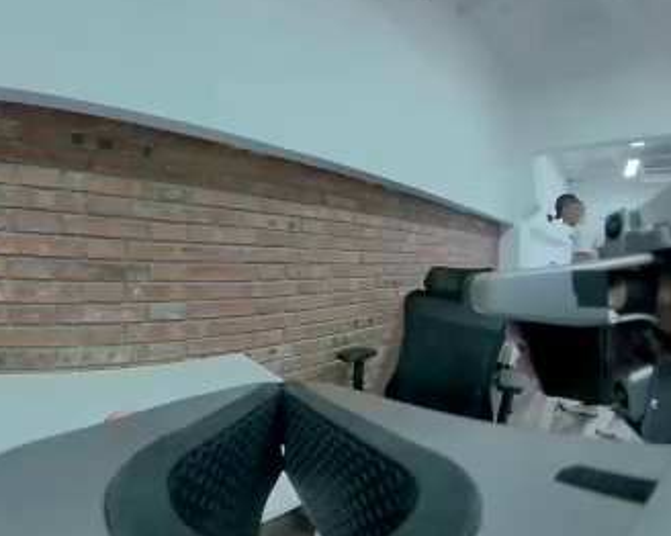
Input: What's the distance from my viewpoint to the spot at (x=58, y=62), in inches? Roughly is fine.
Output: Around 16 inches.
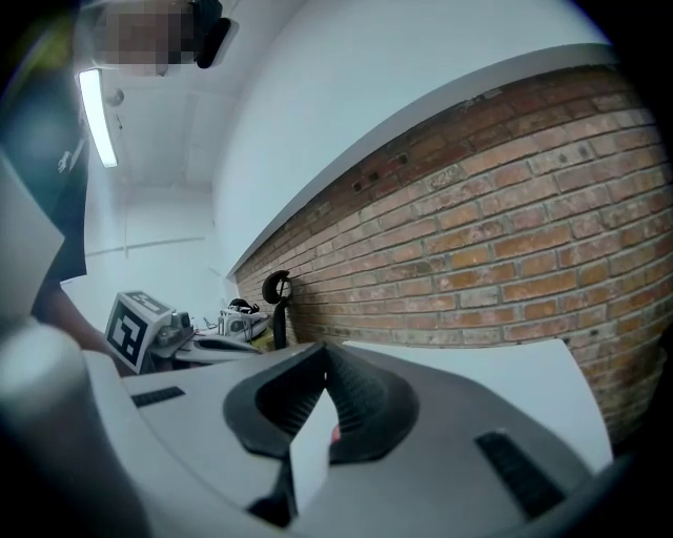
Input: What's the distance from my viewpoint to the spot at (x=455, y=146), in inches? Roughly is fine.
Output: Around 12 inches.
